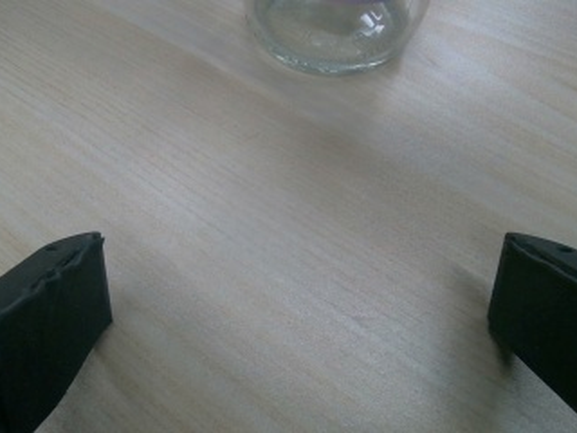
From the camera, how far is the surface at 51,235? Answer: 10.4 centimeters
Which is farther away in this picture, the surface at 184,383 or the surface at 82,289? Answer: the surface at 184,383
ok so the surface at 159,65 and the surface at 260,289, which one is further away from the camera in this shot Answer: the surface at 159,65
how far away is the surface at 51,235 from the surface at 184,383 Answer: 5.5 centimeters
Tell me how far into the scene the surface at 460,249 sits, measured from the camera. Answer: 11.0 centimeters
